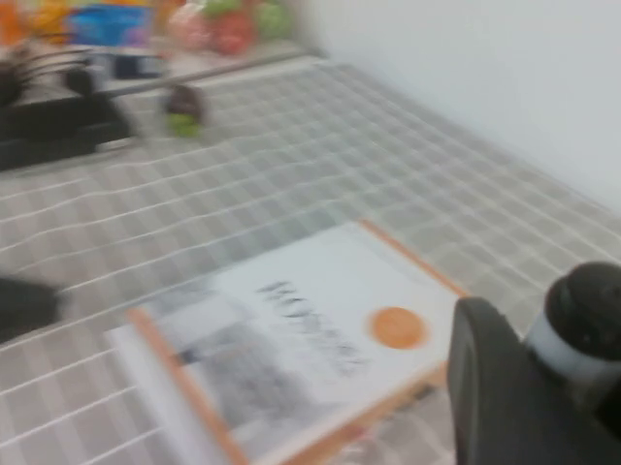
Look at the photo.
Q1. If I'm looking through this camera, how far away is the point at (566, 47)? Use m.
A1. 0.750

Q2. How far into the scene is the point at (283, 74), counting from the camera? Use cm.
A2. 107.1

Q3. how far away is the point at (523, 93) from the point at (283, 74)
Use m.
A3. 0.433

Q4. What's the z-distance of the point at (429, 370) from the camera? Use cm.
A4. 47.8

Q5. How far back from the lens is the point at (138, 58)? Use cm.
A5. 100.4

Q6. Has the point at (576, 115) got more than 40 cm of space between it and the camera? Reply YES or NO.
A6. YES.

